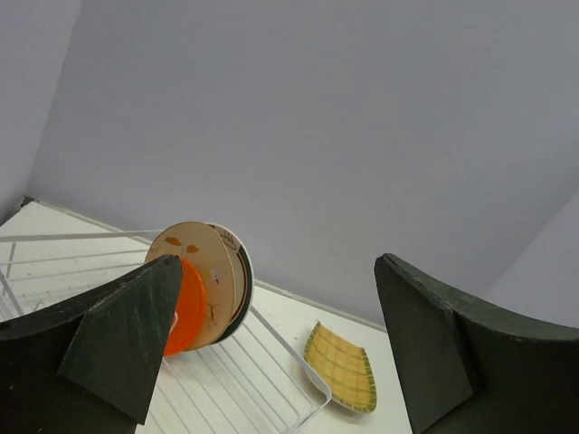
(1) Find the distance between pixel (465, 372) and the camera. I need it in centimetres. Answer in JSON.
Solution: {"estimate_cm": 7.6}
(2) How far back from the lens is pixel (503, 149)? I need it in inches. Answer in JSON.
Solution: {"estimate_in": 32.7}
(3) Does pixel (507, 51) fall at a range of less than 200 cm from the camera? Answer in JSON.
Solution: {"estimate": true}
